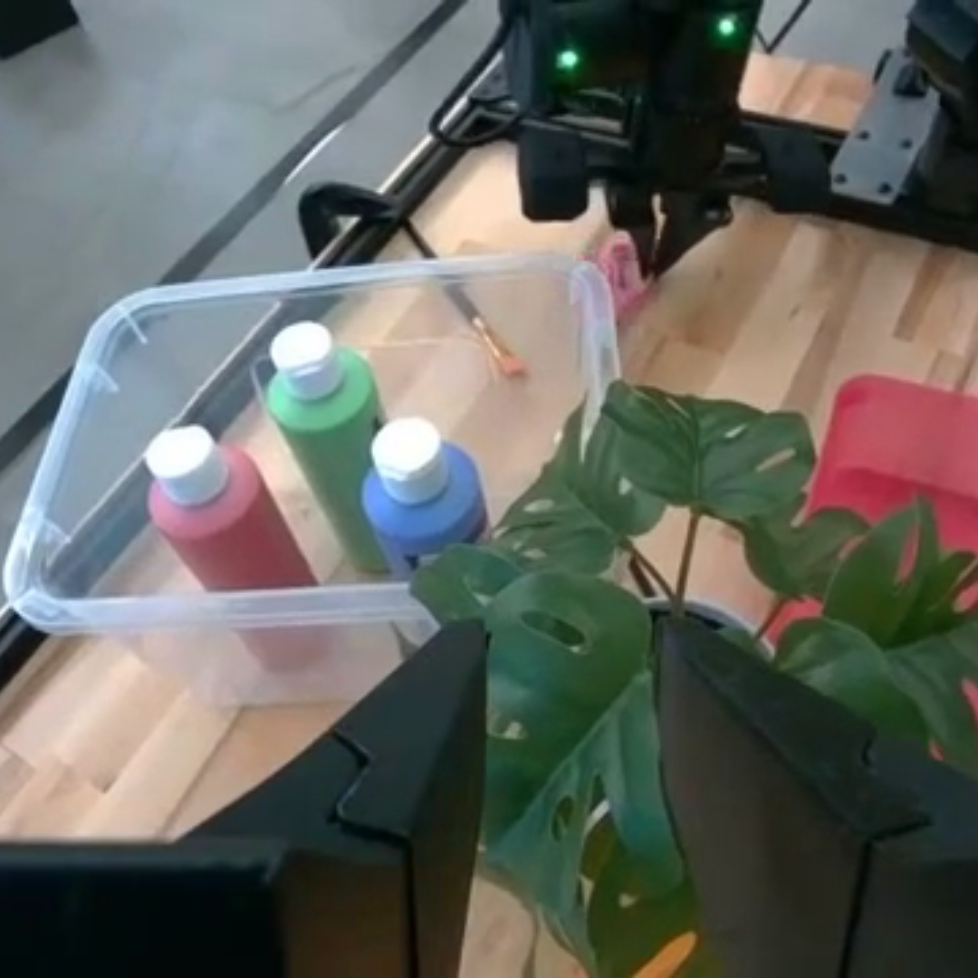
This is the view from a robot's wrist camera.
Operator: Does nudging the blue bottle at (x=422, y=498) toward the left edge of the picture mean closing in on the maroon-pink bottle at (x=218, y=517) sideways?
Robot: yes
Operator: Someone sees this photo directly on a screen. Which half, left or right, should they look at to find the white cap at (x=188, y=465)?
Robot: left
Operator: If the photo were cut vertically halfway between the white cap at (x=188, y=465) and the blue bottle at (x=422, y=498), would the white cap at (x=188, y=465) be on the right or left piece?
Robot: left
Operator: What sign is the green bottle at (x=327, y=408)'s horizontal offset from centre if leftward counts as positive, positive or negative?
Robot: positive
